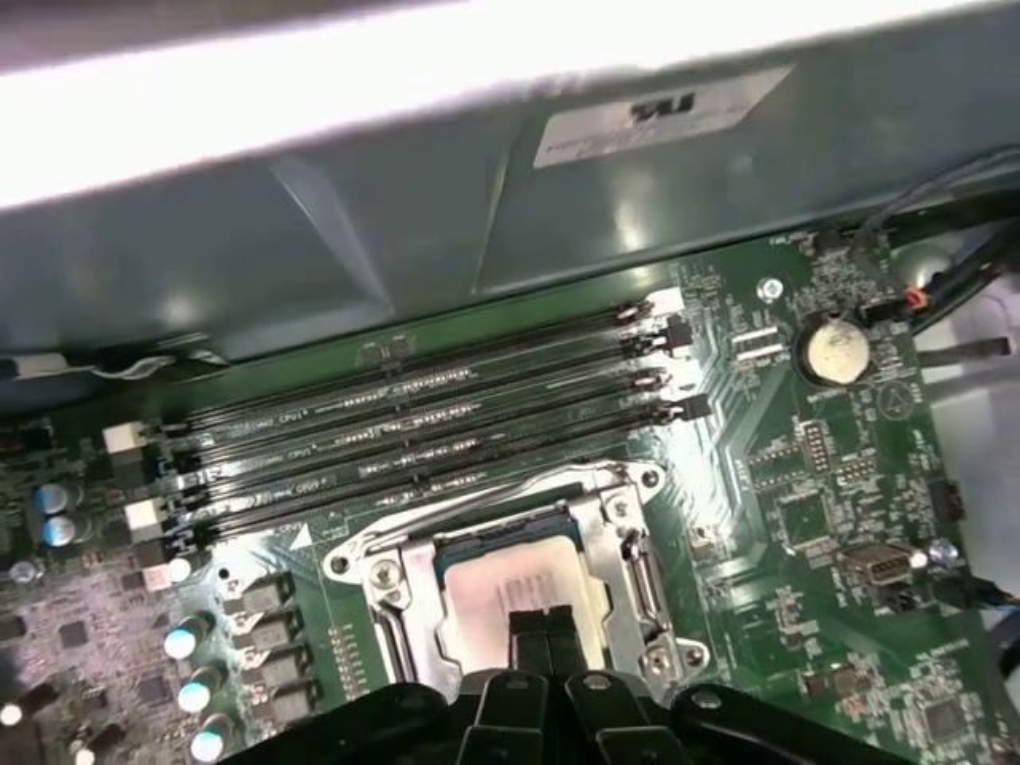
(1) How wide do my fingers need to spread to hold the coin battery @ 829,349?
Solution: roughly 2.2 centimeters
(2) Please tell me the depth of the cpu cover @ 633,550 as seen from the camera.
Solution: It's roughly 18.3 centimeters from the lens.
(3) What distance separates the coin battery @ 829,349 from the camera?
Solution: Looks like 19.1 centimeters.
